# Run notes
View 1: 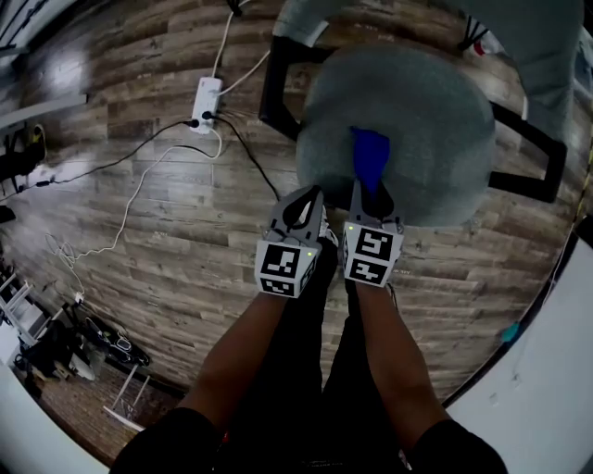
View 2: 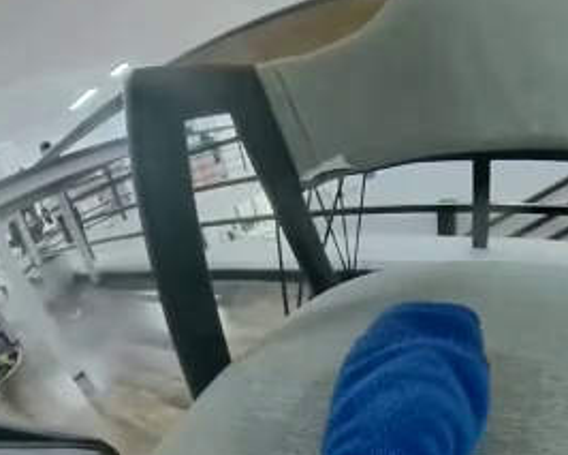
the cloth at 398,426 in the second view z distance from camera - 82 mm.
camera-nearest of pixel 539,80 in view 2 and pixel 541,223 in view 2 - Pixel 539,80 in view 2.
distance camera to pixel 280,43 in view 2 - 551 mm.
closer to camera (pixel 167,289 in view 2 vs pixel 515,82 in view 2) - Pixel 167,289 in view 2.
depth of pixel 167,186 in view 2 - 213 mm.
